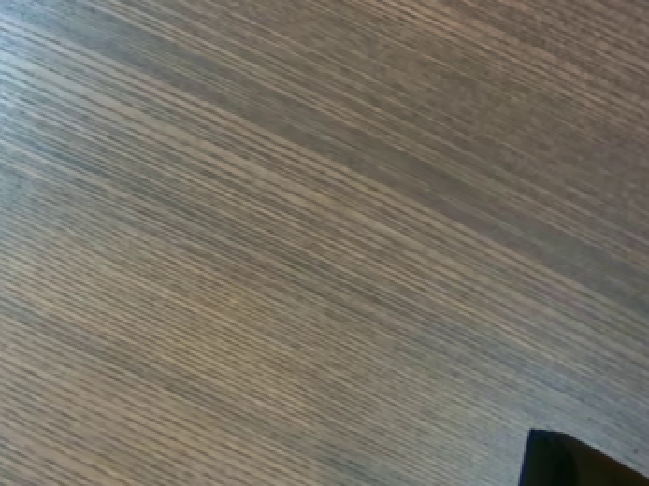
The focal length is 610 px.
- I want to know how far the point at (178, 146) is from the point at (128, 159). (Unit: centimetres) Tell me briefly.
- I get 1.9 cm.
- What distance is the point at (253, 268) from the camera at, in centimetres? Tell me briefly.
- Estimated at 21.9 cm.
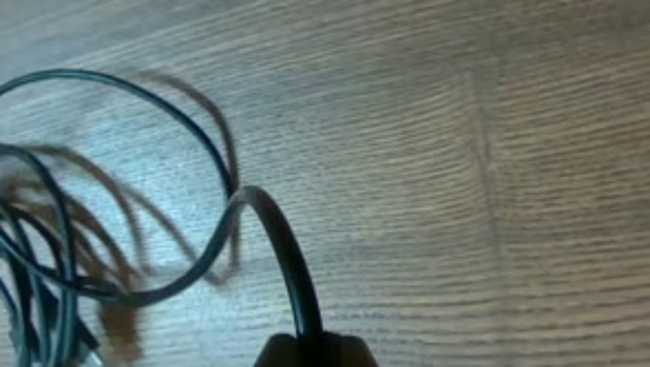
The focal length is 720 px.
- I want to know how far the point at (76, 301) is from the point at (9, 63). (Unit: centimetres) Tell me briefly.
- I get 11.5 cm.
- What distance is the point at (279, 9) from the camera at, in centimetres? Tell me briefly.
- Estimated at 26.2 cm.
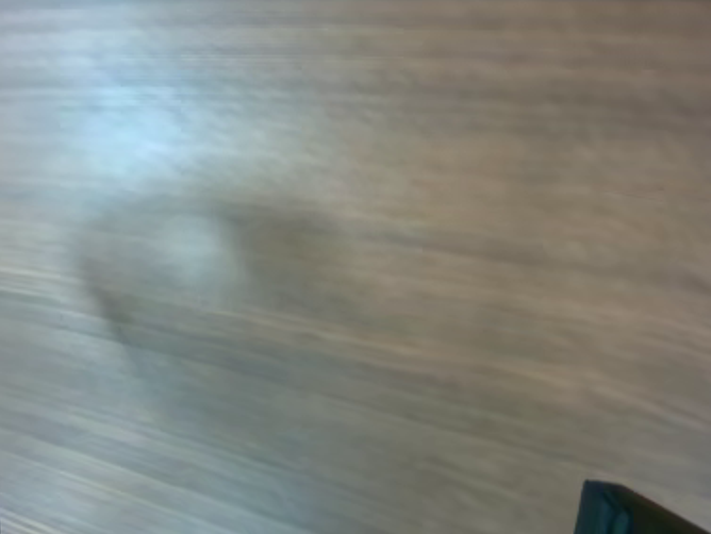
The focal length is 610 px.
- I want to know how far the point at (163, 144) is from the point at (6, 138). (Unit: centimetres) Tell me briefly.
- I get 10.2 cm.
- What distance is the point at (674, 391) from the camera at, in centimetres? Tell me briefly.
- Estimated at 23.3 cm.
